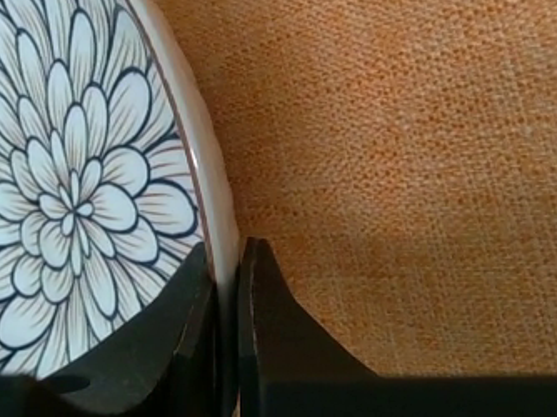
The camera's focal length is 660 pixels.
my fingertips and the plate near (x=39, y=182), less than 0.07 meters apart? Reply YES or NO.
NO
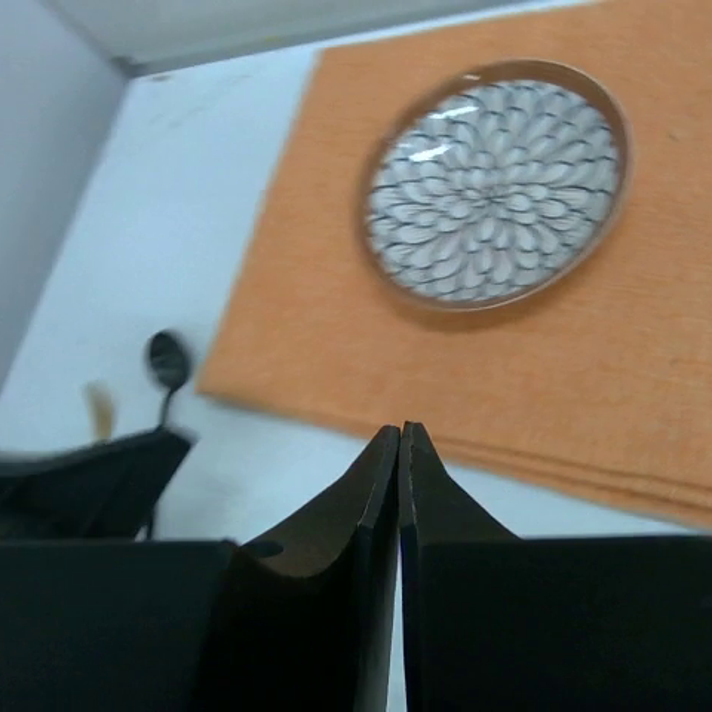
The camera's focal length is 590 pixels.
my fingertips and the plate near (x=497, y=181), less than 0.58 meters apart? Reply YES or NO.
YES
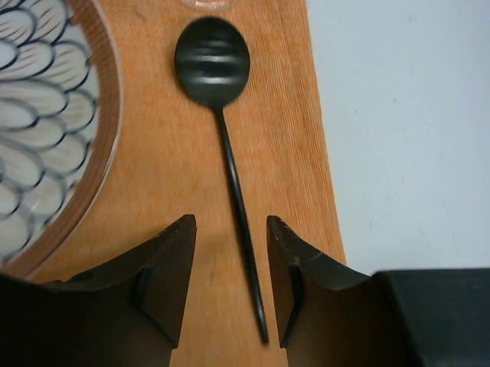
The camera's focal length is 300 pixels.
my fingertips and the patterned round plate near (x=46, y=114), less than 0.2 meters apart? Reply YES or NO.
YES
